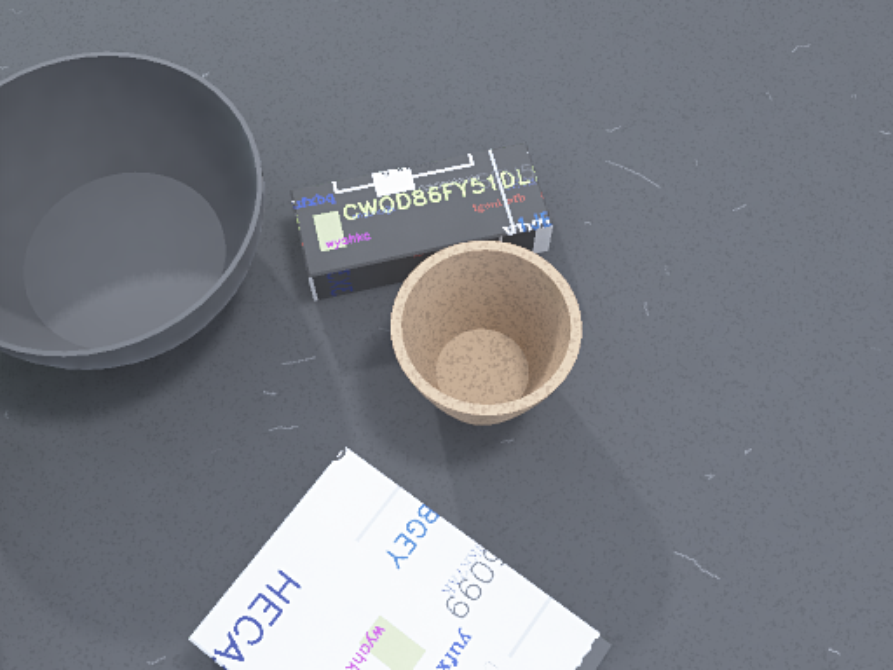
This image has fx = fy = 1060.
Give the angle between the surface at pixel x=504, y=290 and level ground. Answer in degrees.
75 degrees.
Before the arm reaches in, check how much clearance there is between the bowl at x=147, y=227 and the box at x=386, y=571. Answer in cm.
6 cm.
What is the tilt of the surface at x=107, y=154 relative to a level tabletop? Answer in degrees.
54 degrees.
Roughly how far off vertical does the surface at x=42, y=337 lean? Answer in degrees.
37 degrees.
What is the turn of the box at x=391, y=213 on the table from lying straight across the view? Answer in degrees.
14 degrees.
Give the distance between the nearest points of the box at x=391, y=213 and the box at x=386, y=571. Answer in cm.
6 cm.
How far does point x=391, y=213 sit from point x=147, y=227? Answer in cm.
9 cm.
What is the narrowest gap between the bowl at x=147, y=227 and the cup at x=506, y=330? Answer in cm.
5 cm.
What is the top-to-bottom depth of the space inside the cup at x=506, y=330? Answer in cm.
4 cm.
